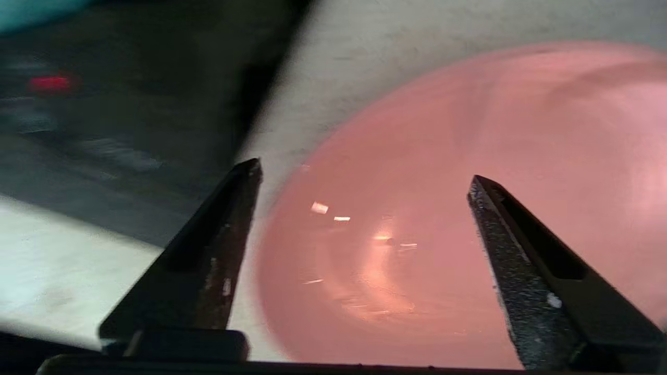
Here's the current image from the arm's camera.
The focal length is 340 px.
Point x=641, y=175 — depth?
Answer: Roughly 6.6 inches
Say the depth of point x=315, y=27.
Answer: Roughly 4.6 inches
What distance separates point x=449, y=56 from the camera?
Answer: Roughly 5.0 inches
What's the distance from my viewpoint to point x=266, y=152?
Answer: Roughly 5.8 inches
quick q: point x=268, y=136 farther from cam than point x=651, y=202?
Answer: No
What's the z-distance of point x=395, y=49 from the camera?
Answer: Roughly 4.9 inches
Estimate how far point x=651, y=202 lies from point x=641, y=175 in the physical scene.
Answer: Roughly 0.8 inches
